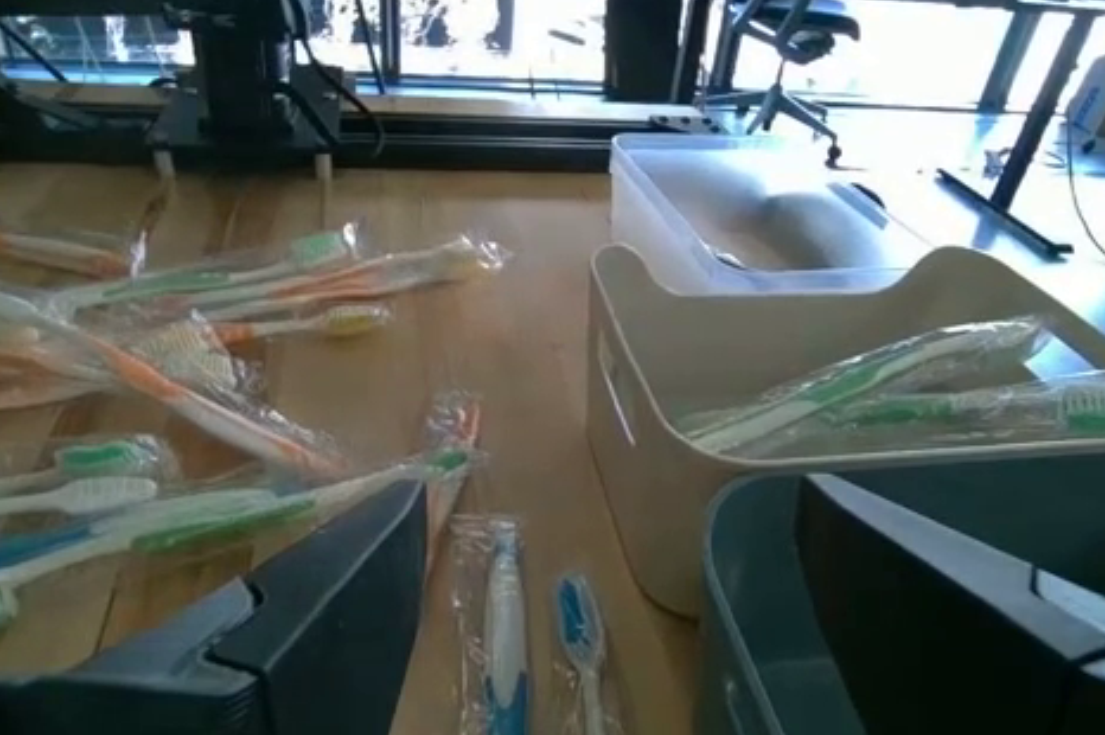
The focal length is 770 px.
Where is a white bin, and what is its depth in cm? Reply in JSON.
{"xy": [736, 197], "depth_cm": 52.3}
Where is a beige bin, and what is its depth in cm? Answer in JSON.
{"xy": [688, 349], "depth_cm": 35.4}
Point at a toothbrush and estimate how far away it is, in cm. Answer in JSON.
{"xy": [582, 634], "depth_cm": 24.8}
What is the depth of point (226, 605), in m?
0.068
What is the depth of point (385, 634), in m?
0.085
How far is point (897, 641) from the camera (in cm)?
8.1
